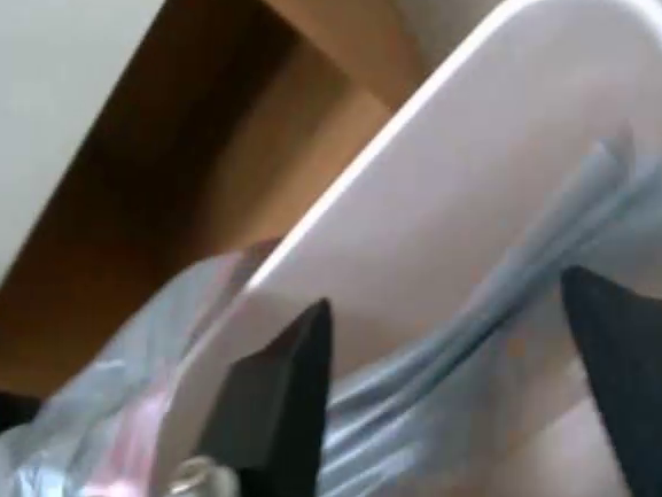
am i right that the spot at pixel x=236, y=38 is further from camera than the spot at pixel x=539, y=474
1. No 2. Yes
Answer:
2. Yes
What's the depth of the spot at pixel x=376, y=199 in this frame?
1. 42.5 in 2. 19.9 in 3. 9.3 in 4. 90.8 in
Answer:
3. 9.3 in
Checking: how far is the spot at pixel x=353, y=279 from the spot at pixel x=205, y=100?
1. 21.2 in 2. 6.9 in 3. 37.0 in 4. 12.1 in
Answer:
1. 21.2 in
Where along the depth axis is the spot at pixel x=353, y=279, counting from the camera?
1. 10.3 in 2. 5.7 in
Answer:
1. 10.3 in
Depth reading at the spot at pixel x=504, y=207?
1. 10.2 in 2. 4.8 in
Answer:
1. 10.2 in
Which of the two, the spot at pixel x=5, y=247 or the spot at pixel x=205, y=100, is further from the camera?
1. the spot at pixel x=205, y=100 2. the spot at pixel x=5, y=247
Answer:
1. the spot at pixel x=205, y=100
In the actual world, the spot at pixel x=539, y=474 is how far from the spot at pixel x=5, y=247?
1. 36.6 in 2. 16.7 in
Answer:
2. 16.7 in
